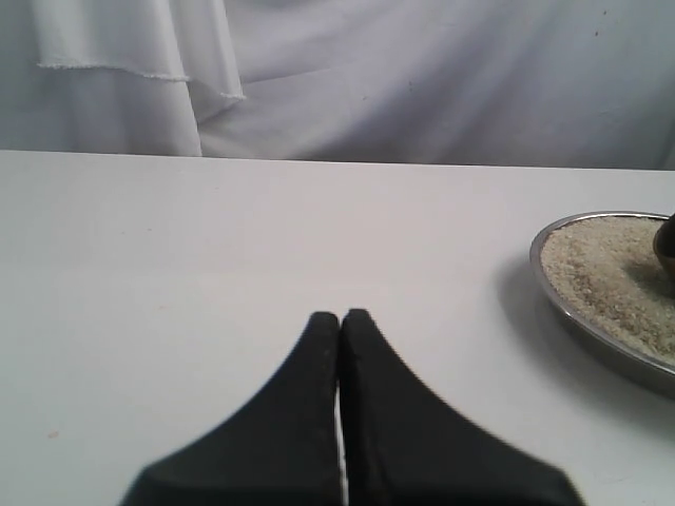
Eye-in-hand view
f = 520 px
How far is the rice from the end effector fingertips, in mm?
approx. 388 millimetres
